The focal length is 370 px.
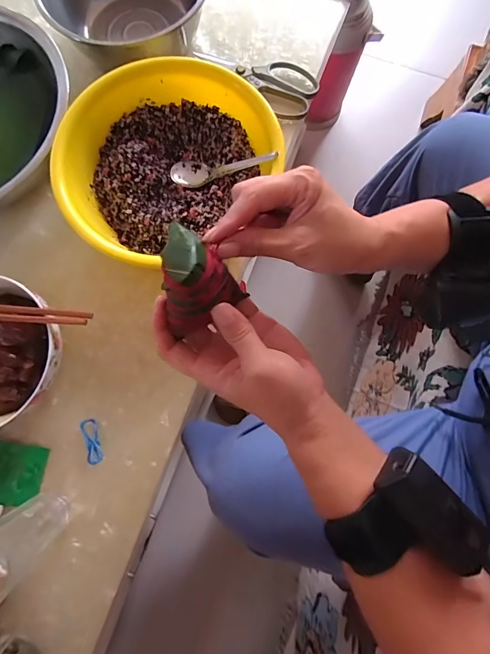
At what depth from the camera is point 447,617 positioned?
261 mm

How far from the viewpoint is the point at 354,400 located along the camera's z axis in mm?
777

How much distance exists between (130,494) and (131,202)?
0.366m

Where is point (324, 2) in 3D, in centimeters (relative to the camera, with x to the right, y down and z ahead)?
(13.8, -57.2, 56.1)

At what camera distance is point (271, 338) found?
0.294m

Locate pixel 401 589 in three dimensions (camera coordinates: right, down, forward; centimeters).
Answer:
(9.8, 15.8, 26.7)

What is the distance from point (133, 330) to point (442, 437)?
15.32 inches

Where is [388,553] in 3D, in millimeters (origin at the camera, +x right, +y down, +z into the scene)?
(90, 138, 266)

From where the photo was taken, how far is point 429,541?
25.7 cm

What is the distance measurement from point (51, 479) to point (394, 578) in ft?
1.287

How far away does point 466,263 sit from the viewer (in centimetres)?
27.2

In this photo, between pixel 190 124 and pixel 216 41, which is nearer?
pixel 190 124

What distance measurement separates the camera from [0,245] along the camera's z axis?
0.501 meters

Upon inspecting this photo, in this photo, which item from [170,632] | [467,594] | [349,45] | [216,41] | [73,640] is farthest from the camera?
[170,632]

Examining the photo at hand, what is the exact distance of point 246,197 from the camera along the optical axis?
0.231m

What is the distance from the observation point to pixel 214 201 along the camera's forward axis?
0.463 m

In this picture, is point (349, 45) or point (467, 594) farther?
point (349, 45)

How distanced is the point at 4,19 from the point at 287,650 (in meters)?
1.117

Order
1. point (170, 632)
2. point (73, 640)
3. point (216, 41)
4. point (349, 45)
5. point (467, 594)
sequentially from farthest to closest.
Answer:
point (170, 632)
point (349, 45)
point (216, 41)
point (73, 640)
point (467, 594)

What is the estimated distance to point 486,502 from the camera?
396 mm

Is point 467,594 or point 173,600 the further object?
point 173,600

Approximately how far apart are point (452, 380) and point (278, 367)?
384 millimetres

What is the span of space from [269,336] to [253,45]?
53.4 cm
